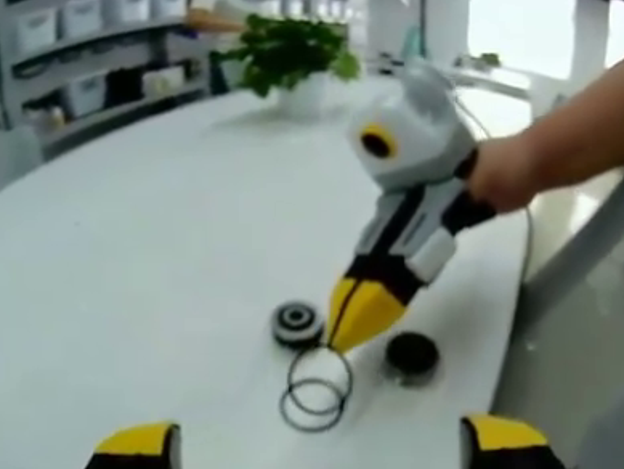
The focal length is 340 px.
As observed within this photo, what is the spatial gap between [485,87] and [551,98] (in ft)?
5.876

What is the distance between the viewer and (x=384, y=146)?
0.716 feet

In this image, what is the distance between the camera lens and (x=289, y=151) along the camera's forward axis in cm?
65.4

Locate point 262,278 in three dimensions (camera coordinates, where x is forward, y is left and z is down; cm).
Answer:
(33.5, 4.9, 4.3)

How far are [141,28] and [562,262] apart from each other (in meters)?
2.369

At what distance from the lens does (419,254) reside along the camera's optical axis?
191 millimetres

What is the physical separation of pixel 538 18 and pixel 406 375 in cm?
528.5

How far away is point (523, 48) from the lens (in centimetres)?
356.2

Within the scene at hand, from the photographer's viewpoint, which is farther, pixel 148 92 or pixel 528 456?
pixel 148 92

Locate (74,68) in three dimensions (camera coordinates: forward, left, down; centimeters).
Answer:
(182.6, 171.3, -126.0)

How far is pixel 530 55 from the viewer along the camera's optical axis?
11.657 ft

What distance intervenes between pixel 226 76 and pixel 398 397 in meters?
1.498

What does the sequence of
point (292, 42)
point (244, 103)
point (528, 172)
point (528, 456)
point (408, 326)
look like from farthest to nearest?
1. point (244, 103)
2. point (292, 42)
3. point (408, 326)
4. point (528, 172)
5. point (528, 456)

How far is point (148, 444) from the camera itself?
0.267ft

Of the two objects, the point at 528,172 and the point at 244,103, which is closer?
the point at 528,172

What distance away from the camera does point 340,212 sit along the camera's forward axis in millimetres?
441

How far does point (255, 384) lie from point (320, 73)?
31.41 inches

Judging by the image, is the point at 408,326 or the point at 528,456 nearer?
the point at 528,456

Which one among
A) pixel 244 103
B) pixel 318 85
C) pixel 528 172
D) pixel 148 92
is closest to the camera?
pixel 528 172

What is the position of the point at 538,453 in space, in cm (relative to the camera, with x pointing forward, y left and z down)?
(6.6, -6.6, 6.1)

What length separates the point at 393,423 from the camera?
0.661 ft

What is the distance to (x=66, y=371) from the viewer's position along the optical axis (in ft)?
0.756

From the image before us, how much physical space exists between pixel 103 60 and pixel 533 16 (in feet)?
16.537
